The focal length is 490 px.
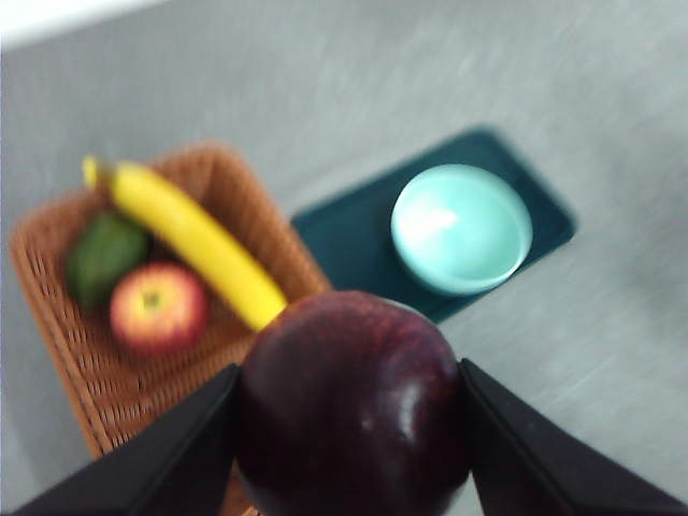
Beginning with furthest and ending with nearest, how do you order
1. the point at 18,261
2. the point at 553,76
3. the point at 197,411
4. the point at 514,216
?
1. the point at 553,76
2. the point at 514,216
3. the point at 18,261
4. the point at 197,411

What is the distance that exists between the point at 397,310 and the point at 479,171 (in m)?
0.445

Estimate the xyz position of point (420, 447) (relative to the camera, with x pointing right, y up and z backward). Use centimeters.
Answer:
(1.4, -3.8, -9.9)

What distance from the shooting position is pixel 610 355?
457 mm

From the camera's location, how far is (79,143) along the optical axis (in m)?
0.500

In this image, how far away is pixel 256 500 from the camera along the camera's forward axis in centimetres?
10.4

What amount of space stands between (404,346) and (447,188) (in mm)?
386

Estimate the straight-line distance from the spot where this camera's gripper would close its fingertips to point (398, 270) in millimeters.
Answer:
352

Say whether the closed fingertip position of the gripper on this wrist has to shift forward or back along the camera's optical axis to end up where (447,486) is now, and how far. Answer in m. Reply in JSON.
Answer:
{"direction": "back", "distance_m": 0.022}

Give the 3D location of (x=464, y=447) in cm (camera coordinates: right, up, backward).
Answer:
(2.5, -4.1, -10.7)

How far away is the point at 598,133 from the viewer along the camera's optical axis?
22.60 inches

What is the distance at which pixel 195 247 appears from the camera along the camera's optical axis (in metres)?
0.398

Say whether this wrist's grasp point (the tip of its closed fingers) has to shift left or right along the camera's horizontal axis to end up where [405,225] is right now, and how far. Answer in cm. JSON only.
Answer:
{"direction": "right", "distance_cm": 5.0}

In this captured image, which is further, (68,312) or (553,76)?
(553,76)

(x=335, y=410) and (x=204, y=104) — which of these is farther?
(x=204, y=104)

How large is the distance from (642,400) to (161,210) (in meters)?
0.448

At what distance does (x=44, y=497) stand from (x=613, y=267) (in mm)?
530

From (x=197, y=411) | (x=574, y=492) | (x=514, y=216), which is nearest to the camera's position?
(x=574, y=492)

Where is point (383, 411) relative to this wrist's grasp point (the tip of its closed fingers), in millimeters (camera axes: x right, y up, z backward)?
(5, -1, 23)

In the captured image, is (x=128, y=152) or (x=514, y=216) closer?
(x=514, y=216)

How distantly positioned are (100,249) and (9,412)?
150 mm

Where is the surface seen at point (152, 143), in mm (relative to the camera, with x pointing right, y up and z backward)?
(-208, 120, -509)

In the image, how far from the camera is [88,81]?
0.537 m

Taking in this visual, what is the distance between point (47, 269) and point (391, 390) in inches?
15.00

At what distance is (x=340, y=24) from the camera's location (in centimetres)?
61.2

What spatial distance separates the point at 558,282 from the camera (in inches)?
19.15

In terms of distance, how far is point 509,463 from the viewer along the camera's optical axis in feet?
0.289
